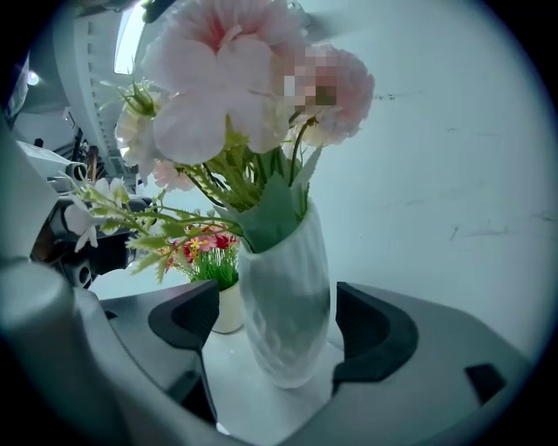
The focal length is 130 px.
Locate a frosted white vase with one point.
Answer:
(283, 305)

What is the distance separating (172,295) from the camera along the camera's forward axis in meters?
0.049

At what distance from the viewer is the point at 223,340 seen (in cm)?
16.4

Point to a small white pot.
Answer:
(229,309)

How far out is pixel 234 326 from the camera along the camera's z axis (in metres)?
0.177

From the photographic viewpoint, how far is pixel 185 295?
51 millimetres

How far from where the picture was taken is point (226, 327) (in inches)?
6.77

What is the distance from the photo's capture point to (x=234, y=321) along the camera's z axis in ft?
0.582
